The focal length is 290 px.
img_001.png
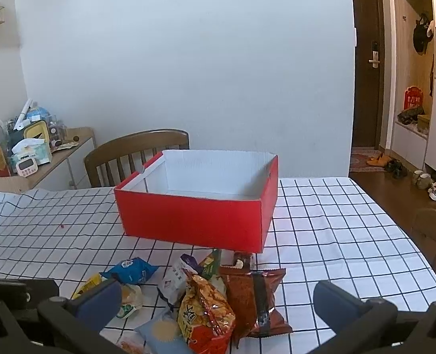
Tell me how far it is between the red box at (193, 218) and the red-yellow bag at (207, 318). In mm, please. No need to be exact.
About 215 mm, straight-line.

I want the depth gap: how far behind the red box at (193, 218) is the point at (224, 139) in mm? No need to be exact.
Around 917 mm, I think.

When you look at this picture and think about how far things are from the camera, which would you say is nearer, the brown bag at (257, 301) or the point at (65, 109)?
The brown bag at (257, 301) is closer.

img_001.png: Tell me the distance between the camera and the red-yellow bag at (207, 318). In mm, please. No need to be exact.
About 284 mm from the camera.

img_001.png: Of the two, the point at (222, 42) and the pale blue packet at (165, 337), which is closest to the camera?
That would be the pale blue packet at (165, 337).

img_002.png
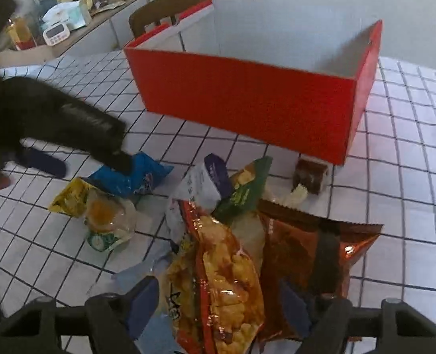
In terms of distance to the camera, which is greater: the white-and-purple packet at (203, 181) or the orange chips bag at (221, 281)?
The white-and-purple packet is the more distant one.

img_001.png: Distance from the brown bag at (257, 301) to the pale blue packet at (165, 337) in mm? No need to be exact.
Approximately 125 mm.

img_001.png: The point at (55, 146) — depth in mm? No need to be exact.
Looks like 1162 mm.

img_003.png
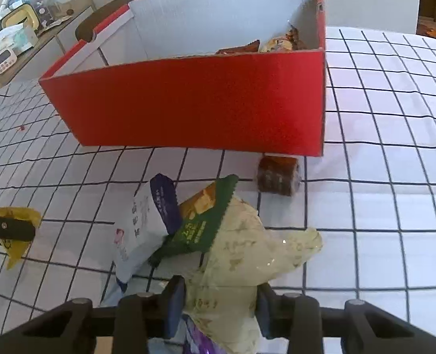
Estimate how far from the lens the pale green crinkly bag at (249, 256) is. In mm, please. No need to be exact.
121 mm.

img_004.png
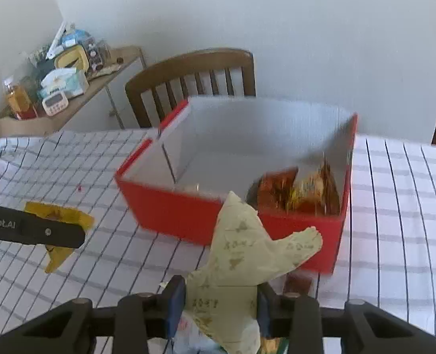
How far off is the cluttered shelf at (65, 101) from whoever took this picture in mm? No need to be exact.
819 mm, roughly.

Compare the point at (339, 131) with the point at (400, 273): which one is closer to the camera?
The nearer one is the point at (400, 273).

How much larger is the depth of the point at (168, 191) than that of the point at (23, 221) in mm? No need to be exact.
Looks like 182 mm.

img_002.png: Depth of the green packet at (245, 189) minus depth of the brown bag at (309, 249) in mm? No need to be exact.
That's about 45 mm.

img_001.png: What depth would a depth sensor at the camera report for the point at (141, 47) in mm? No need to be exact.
It's 1215 mm away.

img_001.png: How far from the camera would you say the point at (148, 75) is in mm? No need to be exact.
The point at (148, 75) sits about 1269 mm away.

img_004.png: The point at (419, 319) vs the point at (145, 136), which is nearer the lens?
That's the point at (419, 319).

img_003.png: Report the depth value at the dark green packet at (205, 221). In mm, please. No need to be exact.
It's about 146 mm away.

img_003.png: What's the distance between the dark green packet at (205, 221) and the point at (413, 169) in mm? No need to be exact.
My estimate is 201 mm.

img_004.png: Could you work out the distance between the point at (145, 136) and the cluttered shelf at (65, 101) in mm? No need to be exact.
About 396 mm, straight-line.

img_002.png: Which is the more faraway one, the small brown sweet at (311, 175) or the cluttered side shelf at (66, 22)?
The cluttered side shelf, it's more distant.

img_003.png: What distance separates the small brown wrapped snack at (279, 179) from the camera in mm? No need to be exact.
218 mm or so.

